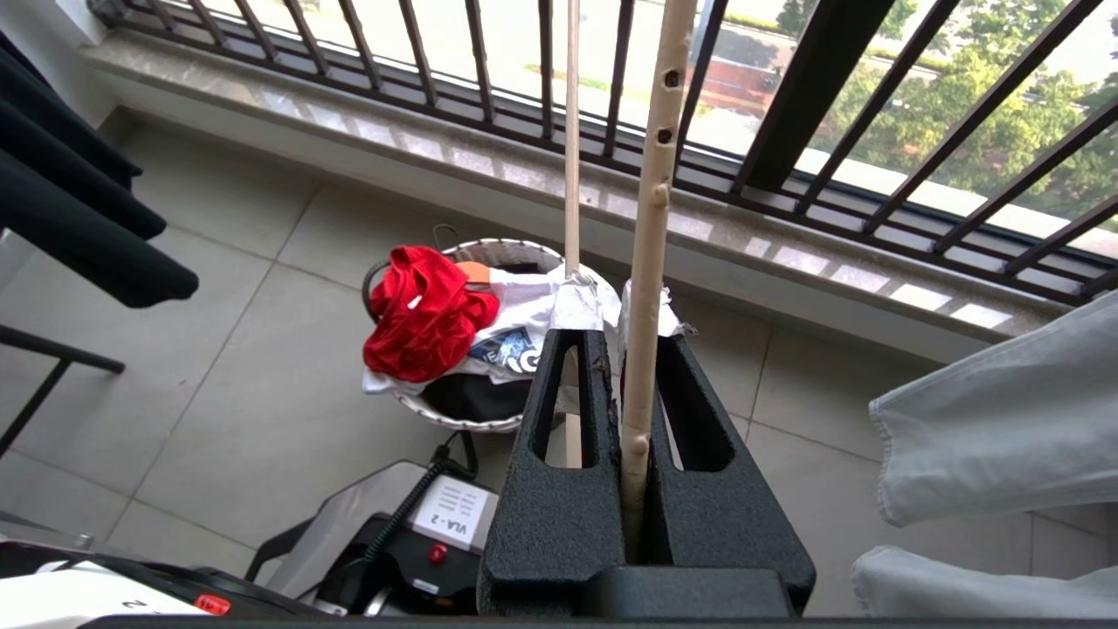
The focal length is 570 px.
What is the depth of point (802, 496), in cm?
119.2
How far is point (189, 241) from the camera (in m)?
1.430
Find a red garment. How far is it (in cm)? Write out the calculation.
Location: (417, 346)
Opposite edges: (375, 371), (457, 267)
Size in the image = sqrt((457 - 375)**2 + (371 - 267)**2) = 132 px
Actual size ~ 21.6 cm
Distance = focal length * actual size / size in the image = 570 * 21.6 / 132 = 93.3 cm
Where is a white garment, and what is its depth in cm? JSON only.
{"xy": [999, 426], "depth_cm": 64.3}
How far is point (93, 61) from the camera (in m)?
1.314
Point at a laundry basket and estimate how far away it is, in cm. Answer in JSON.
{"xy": [499, 252], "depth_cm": 105.8}
